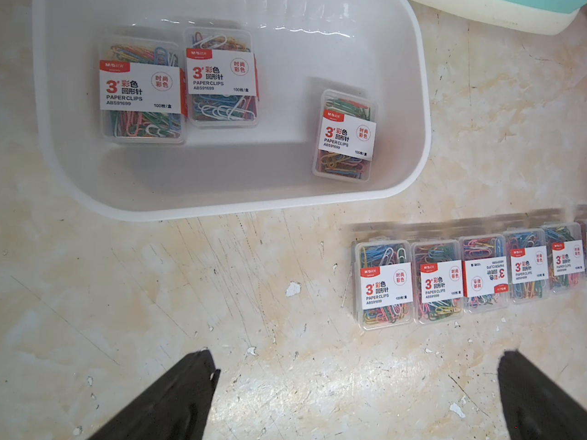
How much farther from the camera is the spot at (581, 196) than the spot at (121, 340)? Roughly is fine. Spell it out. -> five centimetres
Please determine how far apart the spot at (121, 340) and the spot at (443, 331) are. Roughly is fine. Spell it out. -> twenty-seven centimetres
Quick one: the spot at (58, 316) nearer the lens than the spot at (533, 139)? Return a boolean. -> true
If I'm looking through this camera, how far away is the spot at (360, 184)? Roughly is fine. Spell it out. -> twenty-seven centimetres
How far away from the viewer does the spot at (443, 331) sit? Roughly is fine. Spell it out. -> twenty-nine centimetres
